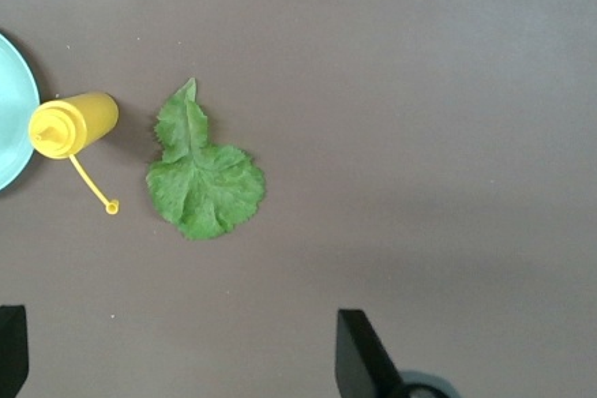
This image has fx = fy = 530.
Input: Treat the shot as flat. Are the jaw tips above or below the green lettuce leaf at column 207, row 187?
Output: below
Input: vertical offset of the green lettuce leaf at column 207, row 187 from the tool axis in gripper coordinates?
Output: down 4.8 cm
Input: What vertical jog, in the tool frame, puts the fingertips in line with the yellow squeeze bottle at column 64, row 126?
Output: up 3.3 cm
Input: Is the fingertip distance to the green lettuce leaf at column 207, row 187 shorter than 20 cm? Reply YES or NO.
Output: NO
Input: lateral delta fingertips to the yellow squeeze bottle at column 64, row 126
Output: left 10.9 cm
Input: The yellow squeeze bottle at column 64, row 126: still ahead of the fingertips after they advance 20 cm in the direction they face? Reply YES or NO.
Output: YES
